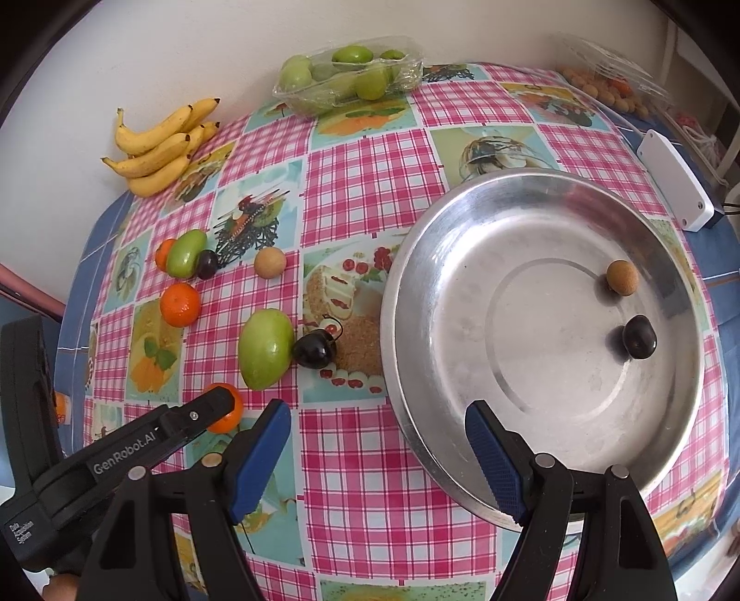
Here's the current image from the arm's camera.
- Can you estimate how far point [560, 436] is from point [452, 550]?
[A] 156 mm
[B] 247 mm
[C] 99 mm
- C
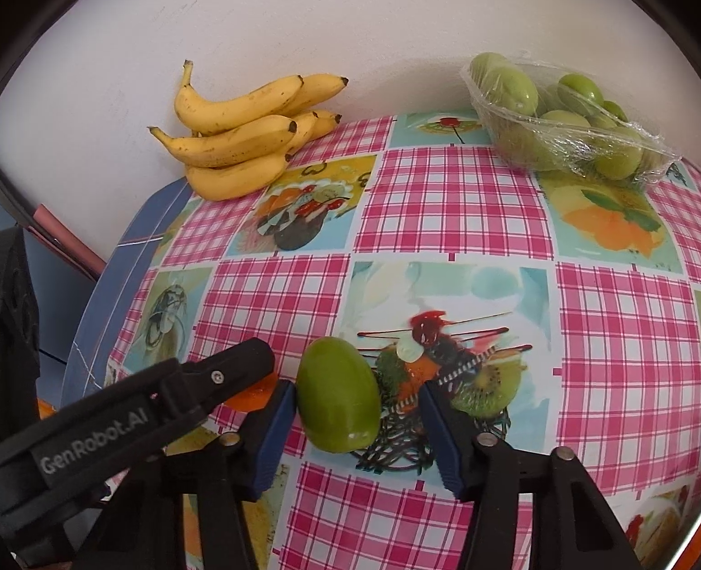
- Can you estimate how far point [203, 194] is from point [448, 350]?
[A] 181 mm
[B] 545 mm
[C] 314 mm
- C
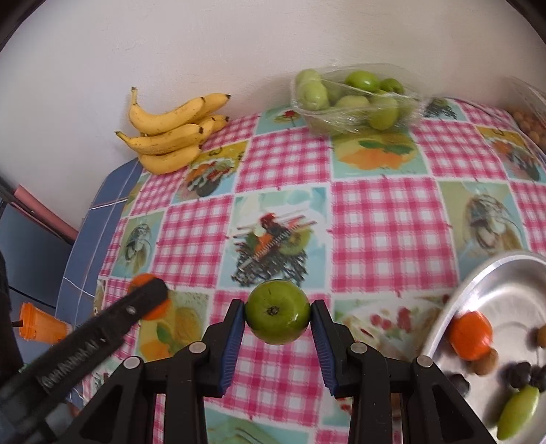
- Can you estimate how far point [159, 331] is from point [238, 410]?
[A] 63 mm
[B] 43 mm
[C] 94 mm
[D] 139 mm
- D
